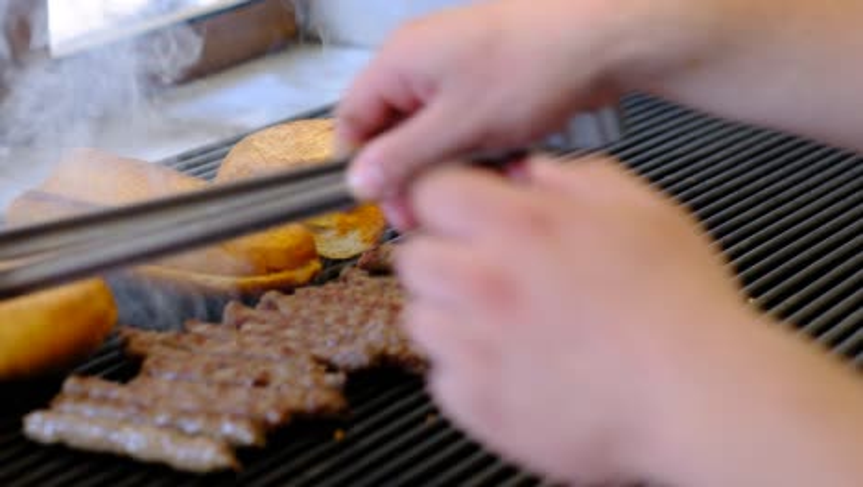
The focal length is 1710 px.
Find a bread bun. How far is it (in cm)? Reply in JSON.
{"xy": [301, 154], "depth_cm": 103.7}
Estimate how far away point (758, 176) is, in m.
1.085
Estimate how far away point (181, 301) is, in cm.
94.9
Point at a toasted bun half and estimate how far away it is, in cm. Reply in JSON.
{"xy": [198, 261], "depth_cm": 94.0}
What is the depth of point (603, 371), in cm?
61.2
